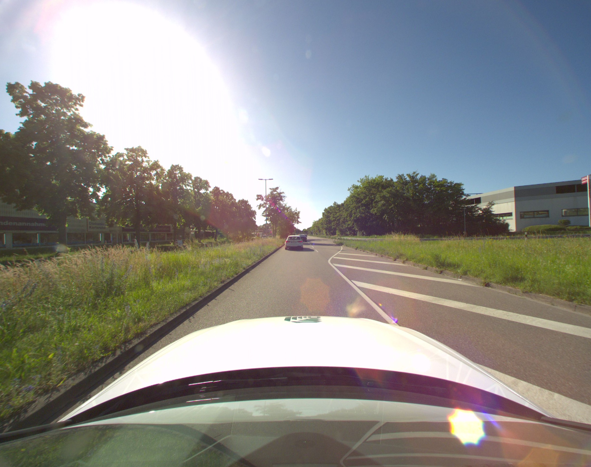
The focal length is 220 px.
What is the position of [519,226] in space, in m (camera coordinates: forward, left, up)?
(37.44, -37.25, 0.90)

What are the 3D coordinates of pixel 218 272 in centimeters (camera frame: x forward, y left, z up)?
(734, 268, -132)

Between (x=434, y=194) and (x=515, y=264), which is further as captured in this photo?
(x=434, y=194)

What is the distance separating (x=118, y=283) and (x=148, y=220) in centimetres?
3464

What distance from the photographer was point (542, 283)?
507 cm

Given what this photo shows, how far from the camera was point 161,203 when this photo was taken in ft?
108

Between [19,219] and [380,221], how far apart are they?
5232 centimetres

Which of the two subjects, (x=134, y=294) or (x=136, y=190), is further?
(x=136, y=190)

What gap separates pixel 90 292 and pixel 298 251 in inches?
634

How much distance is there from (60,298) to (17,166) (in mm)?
20182

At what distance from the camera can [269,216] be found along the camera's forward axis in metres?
43.7

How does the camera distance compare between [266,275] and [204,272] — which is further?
[266,275]

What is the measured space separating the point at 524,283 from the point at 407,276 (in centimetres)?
287

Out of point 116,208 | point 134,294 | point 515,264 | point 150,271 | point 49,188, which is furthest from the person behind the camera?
point 116,208

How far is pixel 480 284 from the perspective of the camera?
20.9 ft

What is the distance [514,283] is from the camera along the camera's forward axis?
5716 millimetres

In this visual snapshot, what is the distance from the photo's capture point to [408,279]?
7.23 m

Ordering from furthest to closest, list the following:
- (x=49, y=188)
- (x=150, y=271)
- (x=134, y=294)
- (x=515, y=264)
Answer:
(x=49, y=188), (x=515, y=264), (x=150, y=271), (x=134, y=294)

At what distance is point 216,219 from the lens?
171ft

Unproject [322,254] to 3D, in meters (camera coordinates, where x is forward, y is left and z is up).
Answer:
(16.21, -1.70, -1.64)

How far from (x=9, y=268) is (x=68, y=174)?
34.7 ft

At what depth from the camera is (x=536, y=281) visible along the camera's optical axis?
5.11 meters

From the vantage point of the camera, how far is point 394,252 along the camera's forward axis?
1265 cm
